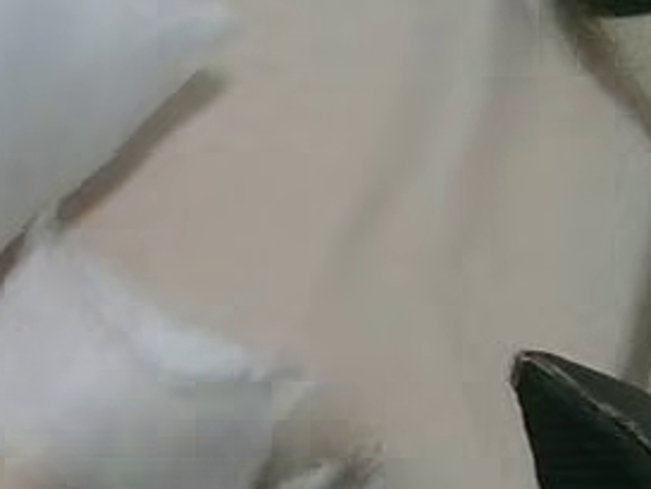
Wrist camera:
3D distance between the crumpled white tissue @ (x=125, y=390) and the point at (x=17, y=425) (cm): 3
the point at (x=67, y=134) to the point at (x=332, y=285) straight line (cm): 10
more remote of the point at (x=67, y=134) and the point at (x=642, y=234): point at (x=642, y=234)
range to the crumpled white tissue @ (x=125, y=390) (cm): 28
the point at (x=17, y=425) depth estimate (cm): 27
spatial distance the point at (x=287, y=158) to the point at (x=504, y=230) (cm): 8
